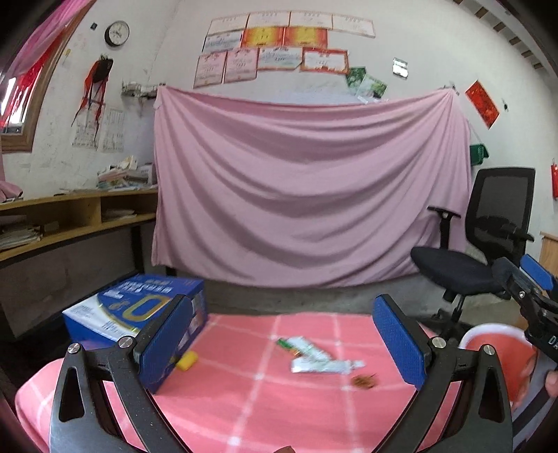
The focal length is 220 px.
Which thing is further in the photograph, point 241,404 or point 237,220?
point 237,220

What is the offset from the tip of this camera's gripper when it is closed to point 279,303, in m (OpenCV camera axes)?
(0.001, 0.360, 1.065)

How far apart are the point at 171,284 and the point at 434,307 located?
150.7cm

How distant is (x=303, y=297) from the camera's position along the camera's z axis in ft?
3.859

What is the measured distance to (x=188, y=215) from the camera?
1.023 m

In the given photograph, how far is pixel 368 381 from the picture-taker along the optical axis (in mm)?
201

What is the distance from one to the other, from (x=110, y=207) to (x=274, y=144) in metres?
0.851

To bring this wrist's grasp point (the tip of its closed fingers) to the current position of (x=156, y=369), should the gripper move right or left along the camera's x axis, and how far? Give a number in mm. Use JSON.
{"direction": "left", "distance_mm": 47}

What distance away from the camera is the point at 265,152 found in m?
0.994

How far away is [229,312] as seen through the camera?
3.890 feet

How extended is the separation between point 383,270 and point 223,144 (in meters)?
1.041

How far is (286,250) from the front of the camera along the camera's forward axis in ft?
3.398

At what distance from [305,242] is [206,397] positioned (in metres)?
0.896

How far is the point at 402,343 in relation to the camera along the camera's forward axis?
68mm

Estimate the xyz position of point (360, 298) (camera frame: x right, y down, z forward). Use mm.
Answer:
(465, 370, 1142)

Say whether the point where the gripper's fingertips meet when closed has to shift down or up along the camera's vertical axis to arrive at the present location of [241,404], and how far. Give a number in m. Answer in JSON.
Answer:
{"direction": "down", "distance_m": 0.137}

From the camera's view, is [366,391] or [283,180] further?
[283,180]

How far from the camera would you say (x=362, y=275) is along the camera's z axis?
1034 mm

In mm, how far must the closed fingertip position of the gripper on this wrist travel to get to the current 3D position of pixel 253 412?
143

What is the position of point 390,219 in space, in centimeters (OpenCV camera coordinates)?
(56.2, -8.2, 98.3)

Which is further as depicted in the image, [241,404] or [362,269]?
[362,269]

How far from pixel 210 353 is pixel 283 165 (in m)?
0.909

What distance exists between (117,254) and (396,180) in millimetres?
1645

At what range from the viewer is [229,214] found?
101.9 centimetres

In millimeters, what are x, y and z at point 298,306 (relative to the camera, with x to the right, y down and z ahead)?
(109, 413, 1188)
